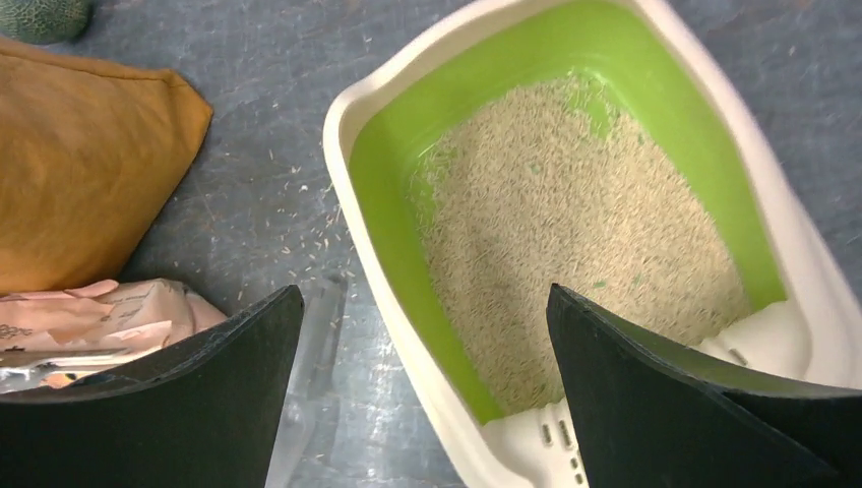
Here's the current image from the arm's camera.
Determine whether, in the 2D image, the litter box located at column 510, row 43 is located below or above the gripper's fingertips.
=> above
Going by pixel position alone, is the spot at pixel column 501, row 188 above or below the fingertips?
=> above
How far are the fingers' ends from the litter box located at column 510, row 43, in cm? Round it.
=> roughly 26 cm
